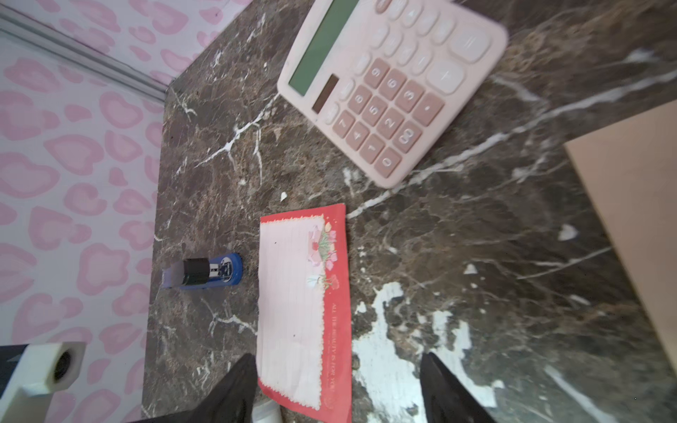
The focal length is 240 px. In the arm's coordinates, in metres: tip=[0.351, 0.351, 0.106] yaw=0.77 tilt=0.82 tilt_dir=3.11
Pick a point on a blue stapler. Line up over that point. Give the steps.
Blue stapler: at (206, 273)
Spot straight below the gripper: (414, 295)
Error right in the image ≈ -0.216 m
Error up in the image ≈ 0.002 m
Image right, in the arm's axes = (cos(yaw), sin(yaw)) = (cos(0.77), sin(0.77)) = (0.718, 0.696)
Image up, in the arm's axes = (-sin(yaw), cos(yaw)) = (-0.696, 0.718)
Move = error right × image right + error up × image up = -0.216 × (0.718, 0.696) + 0.002 × (-0.696, 0.718) = (-0.156, -0.149) m
Goal = tip + move = (0.351, 0.351) + (-0.156, -0.149) = (0.195, 0.202) m
Length of the move = √((-0.156)² + (-0.149)²) = 0.216 m
Lined up before the move (within 0.02 m)? 0.216 ≥ 0.02, so no
